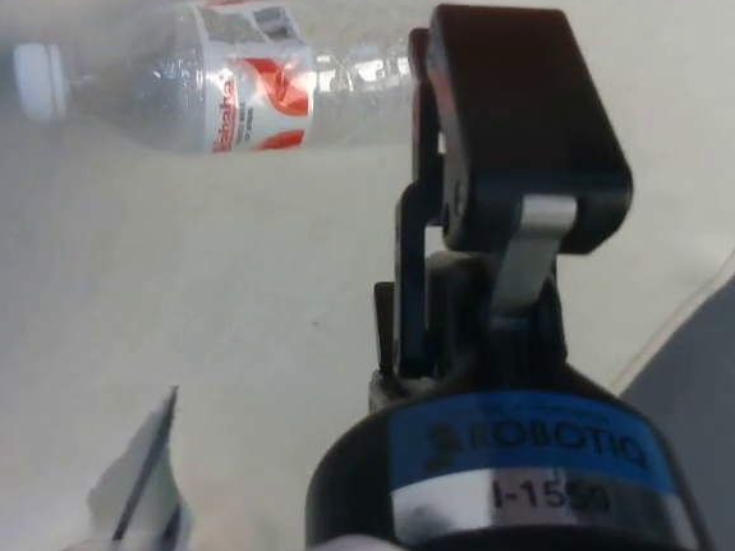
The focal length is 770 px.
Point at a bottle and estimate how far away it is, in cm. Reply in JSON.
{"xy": [244, 73], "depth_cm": 32.9}
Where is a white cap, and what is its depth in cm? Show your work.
Location: (37, 63)
Endpoints: (34, 43), (47, 120)
Apparent span = sqrt((47 - 34)^2 + (120 - 43)^2) = 78 px
Physical span ≈ 3.1 cm
Distance from the camera = focal length * physical span / apparent span = 770 * 3.1 / 78 = 30.6 cm
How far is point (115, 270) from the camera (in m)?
0.445
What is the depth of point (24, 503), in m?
0.535
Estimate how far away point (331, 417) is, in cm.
59.7
